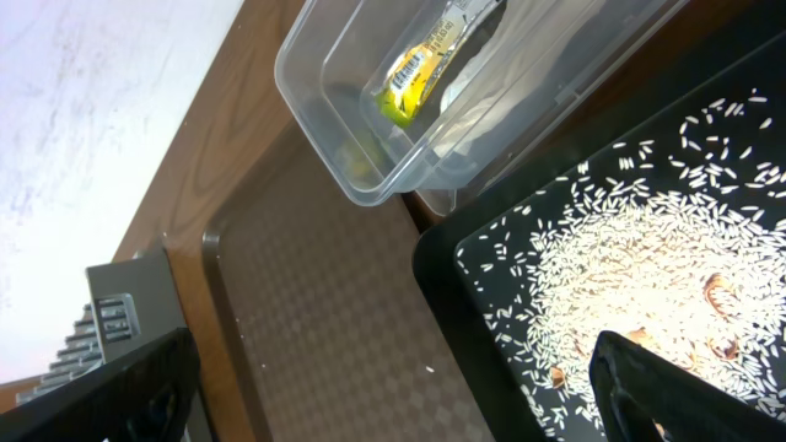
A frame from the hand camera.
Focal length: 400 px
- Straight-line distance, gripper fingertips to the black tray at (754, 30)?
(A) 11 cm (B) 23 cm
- (B) 23 cm
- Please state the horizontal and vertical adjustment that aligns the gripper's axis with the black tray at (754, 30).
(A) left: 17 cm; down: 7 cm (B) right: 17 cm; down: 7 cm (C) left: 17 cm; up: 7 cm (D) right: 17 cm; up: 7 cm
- (D) right: 17 cm; up: 7 cm
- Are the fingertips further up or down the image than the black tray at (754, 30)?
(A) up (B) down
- (B) down
